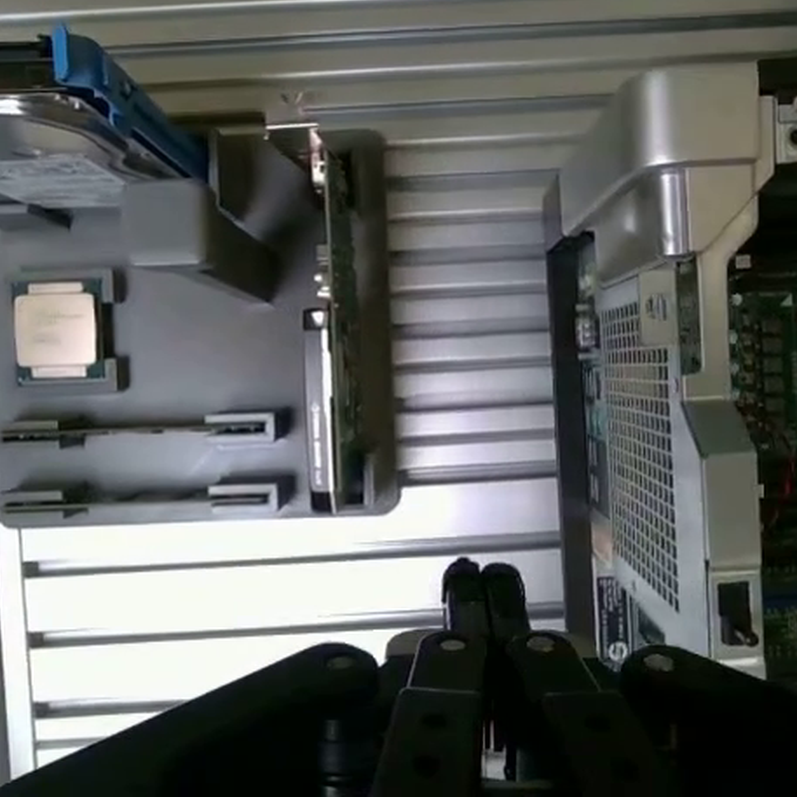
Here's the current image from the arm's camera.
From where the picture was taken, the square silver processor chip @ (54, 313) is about 350 millimeters away.
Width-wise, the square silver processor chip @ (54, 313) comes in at 44 millimeters.
